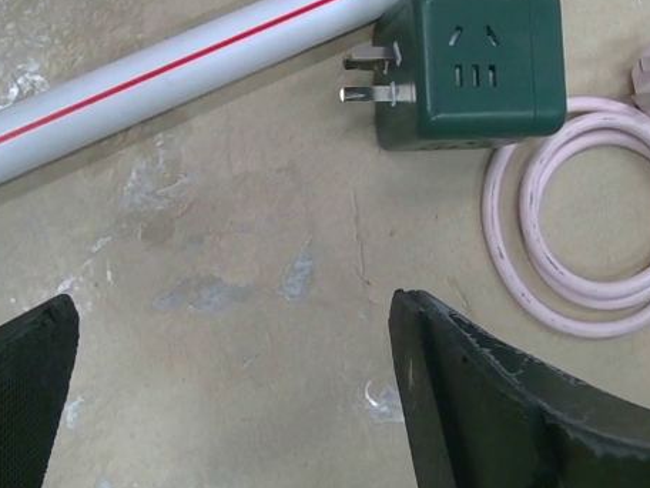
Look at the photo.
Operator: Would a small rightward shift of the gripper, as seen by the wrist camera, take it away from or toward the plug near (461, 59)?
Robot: Toward
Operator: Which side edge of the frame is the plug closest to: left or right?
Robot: Right
